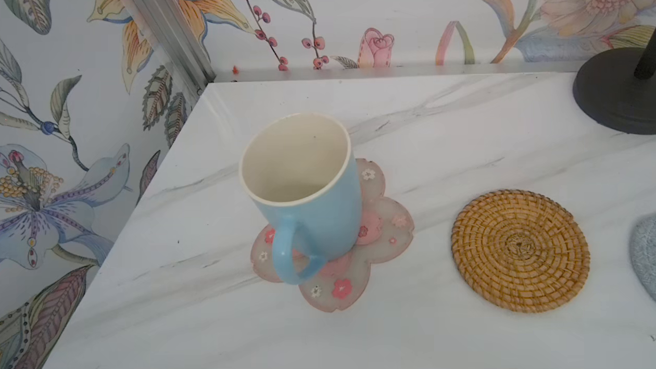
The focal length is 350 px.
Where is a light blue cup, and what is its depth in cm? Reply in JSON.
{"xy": [300, 178], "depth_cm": 31.3}
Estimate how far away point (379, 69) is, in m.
0.49
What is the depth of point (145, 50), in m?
0.47
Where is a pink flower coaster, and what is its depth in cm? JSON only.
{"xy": [334, 288], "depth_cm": 30.4}
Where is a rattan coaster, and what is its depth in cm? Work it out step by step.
Position in the image: (518, 243)
Endpoints: (452, 251), (588, 251)
Span in the image = 588 - 452 = 136 px
True span ≈ 10.7 cm
Distance from the camera = focal length × true span / span in the image = 350 × 10.7 / 136 = 27.5 cm
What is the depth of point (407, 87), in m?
0.43
